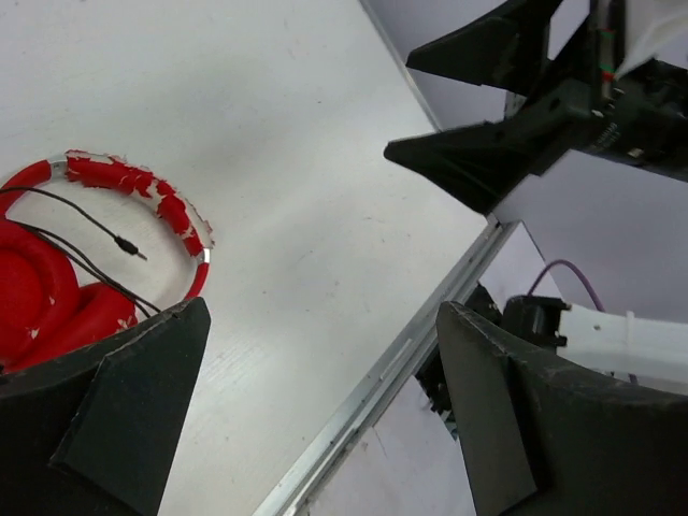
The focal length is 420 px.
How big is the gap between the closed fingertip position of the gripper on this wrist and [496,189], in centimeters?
16.9

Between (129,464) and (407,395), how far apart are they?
46.6 cm

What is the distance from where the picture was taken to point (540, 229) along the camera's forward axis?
29.85 inches

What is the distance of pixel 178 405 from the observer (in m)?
0.124

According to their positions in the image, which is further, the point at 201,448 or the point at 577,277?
the point at 577,277

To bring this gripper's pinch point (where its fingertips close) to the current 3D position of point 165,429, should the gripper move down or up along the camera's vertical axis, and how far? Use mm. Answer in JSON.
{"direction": "down", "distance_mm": 29}

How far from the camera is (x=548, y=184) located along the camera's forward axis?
0.701 metres

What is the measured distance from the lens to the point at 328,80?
57.1 centimetres

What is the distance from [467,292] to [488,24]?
423mm

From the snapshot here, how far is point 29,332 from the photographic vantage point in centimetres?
26.3

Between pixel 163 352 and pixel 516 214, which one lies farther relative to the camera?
pixel 516 214

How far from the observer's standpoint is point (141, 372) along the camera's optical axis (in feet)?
0.331

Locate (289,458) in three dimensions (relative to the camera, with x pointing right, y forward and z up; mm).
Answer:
(-46, 419, -196)

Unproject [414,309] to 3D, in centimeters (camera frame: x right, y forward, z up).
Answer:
(10.6, 56.9, -6.3)

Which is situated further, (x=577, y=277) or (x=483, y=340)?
(x=577, y=277)

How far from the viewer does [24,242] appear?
0.904 feet

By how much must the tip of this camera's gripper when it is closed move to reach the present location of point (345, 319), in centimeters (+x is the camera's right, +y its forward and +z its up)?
(1.7, 34.8, -5.1)

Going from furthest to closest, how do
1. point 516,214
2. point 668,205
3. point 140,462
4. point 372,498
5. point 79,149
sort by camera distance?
point 516,214, point 668,205, point 372,498, point 79,149, point 140,462

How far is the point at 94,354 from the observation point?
3.70 inches

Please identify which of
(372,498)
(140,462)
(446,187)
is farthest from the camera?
(372,498)

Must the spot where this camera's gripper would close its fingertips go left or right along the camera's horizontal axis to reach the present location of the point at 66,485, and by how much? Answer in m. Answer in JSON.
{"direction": "left", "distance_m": 0.043}

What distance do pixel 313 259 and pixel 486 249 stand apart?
358 millimetres

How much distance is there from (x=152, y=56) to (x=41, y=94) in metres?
0.115

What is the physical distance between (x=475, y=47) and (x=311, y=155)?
266mm

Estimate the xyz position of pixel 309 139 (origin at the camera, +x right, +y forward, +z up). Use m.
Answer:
(-0.033, 0.527, 0.153)

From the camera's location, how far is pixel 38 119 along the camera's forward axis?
0.354 meters

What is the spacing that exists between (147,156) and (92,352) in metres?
0.354
